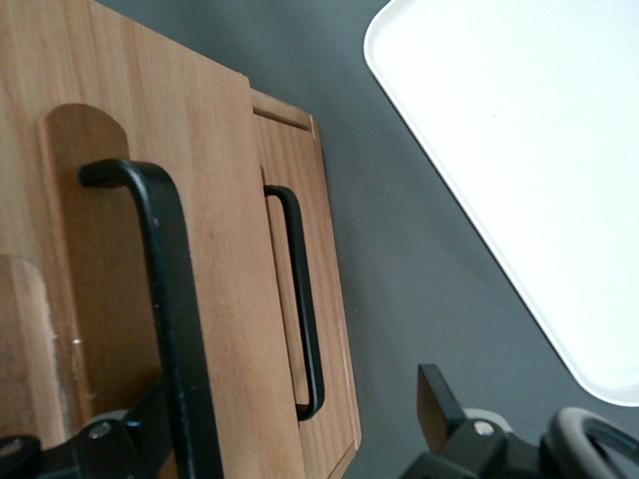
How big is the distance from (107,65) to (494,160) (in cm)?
28.5

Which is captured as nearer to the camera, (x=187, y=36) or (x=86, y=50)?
(x=86, y=50)

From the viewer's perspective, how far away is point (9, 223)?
124 mm

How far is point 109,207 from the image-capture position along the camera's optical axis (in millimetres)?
148

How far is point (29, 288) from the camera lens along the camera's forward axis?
0.416 ft

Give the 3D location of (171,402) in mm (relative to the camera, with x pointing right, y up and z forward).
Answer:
(-46, -50, 116)

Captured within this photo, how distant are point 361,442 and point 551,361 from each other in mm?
207

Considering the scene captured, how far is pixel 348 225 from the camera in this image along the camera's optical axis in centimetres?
38.8

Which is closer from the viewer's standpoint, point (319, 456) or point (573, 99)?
point (573, 99)

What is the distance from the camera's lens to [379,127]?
1.194 feet

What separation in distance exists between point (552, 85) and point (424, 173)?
0.388 ft

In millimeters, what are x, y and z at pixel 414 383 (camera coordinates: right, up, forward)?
(88, -141, 374)

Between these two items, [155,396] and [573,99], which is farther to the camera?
[573,99]

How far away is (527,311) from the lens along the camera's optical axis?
323mm

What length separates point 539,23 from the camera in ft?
0.98

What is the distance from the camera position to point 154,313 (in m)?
0.12

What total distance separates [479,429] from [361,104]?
1.074 ft

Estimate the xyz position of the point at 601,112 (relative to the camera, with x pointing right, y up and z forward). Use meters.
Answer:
(0.209, 0.096, 0.287)

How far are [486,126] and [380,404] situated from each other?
28.5 centimetres

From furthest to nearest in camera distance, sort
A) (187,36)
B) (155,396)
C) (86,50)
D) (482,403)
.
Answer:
(187,36), (482,403), (86,50), (155,396)

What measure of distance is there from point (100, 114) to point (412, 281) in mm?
289

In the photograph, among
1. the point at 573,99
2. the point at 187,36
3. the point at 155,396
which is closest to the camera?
the point at 155,396

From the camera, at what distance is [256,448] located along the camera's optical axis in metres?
0.20
